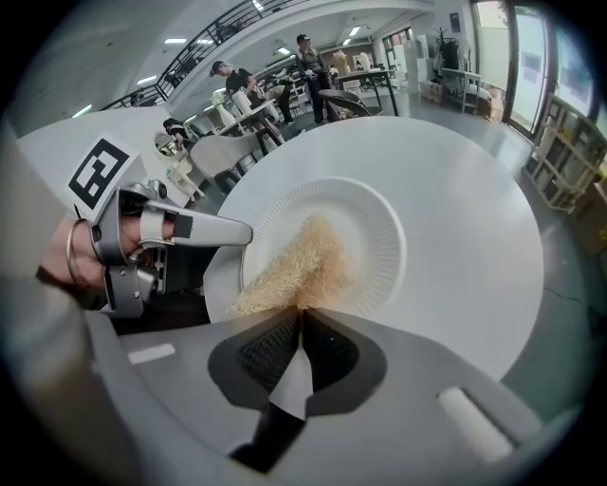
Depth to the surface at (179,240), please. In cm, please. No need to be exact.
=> 10 centimeters or so.
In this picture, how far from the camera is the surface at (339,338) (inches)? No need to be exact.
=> 3 inches or so.
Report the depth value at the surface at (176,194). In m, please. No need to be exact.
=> I'd estimate 2.13 meters.
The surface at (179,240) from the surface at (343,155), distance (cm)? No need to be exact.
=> Approximately 25 centimeters.
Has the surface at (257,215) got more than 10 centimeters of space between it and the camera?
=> Yes.
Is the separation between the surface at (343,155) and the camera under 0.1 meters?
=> No.
